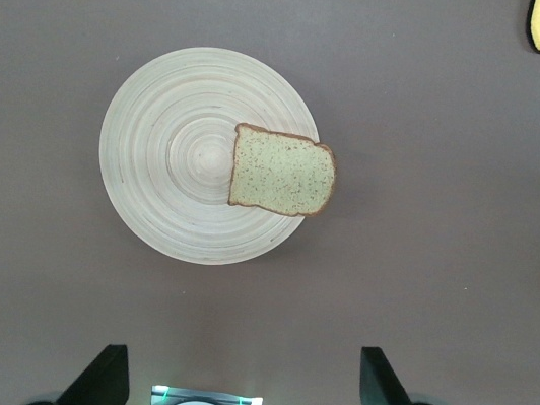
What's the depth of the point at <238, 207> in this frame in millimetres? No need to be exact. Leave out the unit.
576
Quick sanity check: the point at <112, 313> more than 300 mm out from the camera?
yes
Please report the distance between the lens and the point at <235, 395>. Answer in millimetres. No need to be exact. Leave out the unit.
698
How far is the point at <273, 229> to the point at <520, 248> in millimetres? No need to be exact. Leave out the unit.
400
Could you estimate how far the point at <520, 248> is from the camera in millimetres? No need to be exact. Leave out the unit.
622
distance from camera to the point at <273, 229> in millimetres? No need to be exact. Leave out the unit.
567
